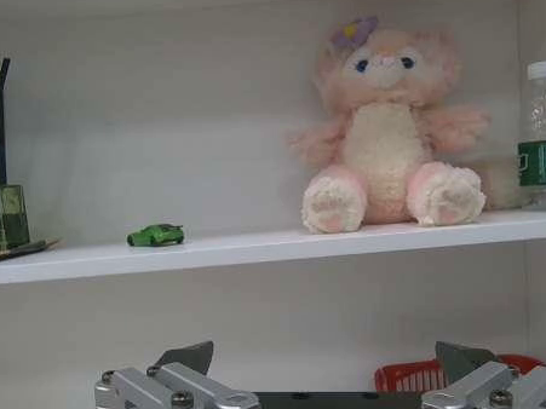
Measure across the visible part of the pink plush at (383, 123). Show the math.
Physical span ≈ 21.2 cm
Edges: (312, 128), (486, 116)
Span in the image = √((486 − 312)² + (128 − 116)²) = 174 px
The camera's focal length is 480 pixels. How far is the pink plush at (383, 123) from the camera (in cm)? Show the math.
Distance from the camera = focal length × physical span ÷ span in the image = 480 × 21.2 ÷ 174 = 58.5 cm
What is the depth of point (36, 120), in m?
0.701
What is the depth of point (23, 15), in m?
0.654
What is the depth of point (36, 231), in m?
0.719
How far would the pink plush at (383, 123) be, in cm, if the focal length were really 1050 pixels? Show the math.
Distance from the camera = focal length × physical span ÷ span in the image = 1050 × 21.2 ÷ 174 = 127.9 cm
